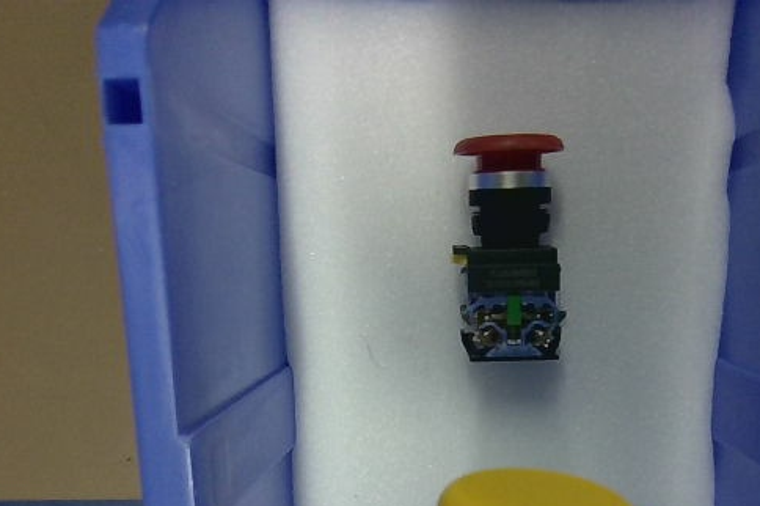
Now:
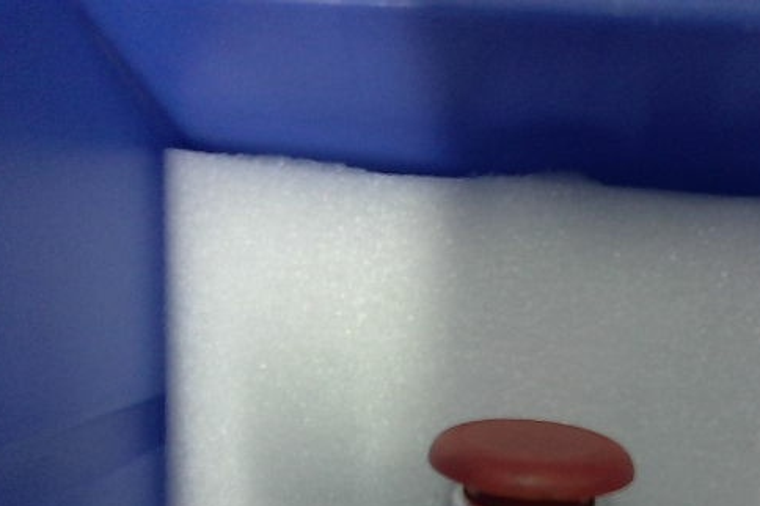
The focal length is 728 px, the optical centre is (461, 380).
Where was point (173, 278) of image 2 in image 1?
[275, 71]
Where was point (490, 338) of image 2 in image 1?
[462, 96]
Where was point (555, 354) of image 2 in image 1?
[500, 103]
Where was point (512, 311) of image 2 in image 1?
[474, 78]
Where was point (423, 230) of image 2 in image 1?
[418, 32]
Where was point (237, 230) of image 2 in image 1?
[311, 39]
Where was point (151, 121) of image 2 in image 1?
out of view
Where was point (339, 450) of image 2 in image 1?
[378, 171]
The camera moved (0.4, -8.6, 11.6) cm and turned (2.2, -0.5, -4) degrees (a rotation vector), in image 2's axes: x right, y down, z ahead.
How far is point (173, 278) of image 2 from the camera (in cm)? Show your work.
Match in image 1: (275, 71)
Lens distortion: small
Without the rotation = (275, 71) rotated by (-2.2, 0.5, 4) degrees = (305, 92)
Disparity in y = 92 - 278 = -186 px
Pixels from centre = 92 - 380 = -288 px
Depth = (focal length × move down - pixels from centre × move ahead) / disparity = (728 × (-8.6) - (-288) × 11.6) / (-186) = (-6260.8 - (-3340.8)) / (-186) = -2920 / (-186) = 15.7 cm
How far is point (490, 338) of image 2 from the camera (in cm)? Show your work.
Match in image 1: (462, 96)
Lens distortion: small
Without the rotation = (462, 96) rotated by (-2.2, 0.5, 4) degrees = (487, 129)
Disparity in y = 129 - 338 = -209 px
Pixels from centre = 129 - 380 = -251 px
Depth = (focal length × move down - pixels from centre × move ahead) / disparity = (728 × (-8.6) - (-251) × 11.6) / (-209) = (-6260.8 - (-2911.6)) / (-209) = -3349.2 / (-209) = 16.0 cm
